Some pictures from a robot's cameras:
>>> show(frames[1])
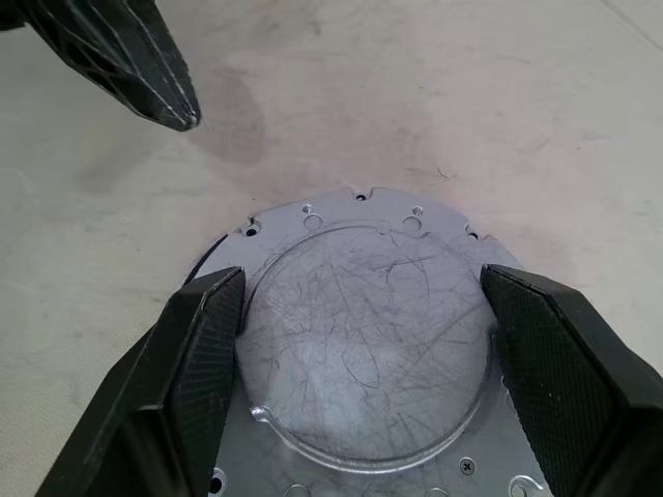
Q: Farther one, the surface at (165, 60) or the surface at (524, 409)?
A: surface at (165, 60)
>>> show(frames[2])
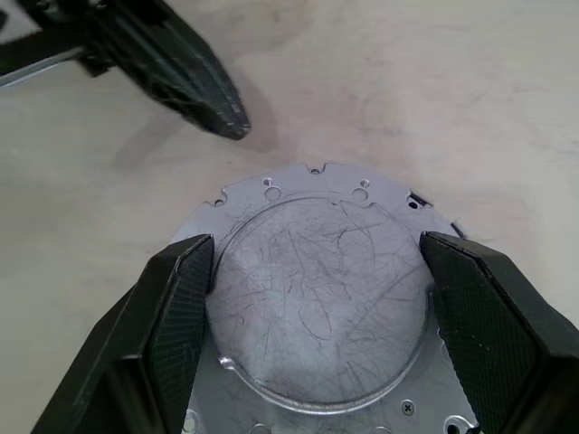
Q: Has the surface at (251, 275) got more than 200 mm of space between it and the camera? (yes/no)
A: no
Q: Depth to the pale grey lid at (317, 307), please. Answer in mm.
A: 91
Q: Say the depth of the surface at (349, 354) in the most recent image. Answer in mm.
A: 85
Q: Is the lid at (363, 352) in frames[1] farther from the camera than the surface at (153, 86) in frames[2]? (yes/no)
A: no
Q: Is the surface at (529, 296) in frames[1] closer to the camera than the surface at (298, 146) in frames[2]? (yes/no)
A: yes
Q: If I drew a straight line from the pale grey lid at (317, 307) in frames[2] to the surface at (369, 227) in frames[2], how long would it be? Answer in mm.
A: 28
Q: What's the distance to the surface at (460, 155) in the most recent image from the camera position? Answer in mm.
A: 157
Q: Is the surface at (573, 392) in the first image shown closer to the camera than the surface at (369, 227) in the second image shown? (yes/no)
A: yes
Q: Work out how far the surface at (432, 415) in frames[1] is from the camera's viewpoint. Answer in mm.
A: 85
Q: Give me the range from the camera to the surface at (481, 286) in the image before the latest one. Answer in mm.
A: 102
